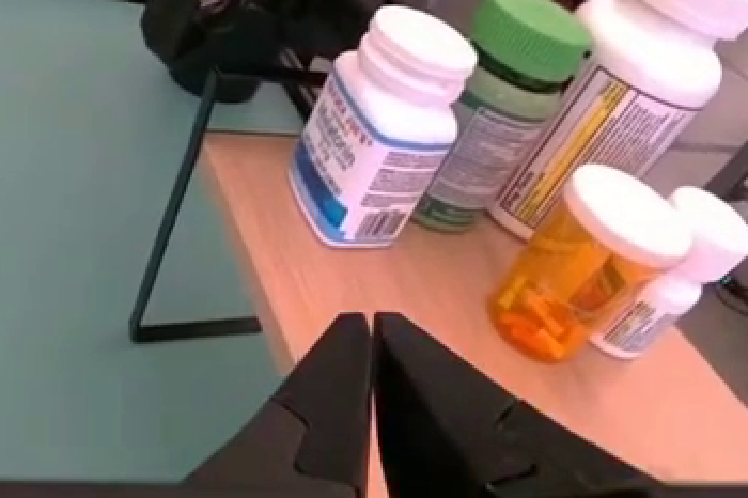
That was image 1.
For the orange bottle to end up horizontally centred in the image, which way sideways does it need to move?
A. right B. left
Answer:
B. left
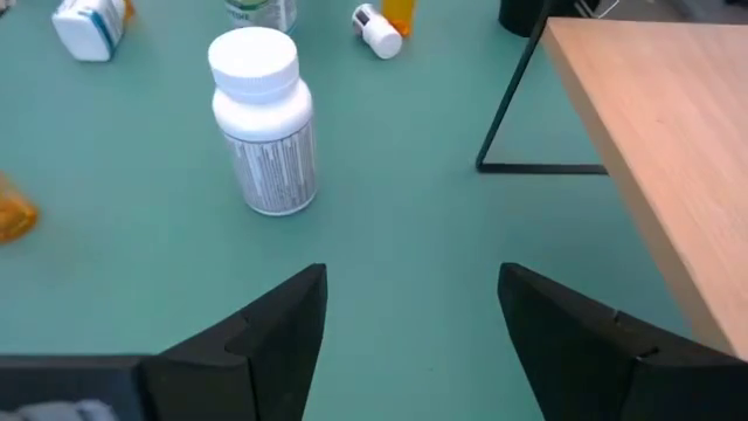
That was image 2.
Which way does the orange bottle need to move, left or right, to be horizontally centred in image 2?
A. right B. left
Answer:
A. right
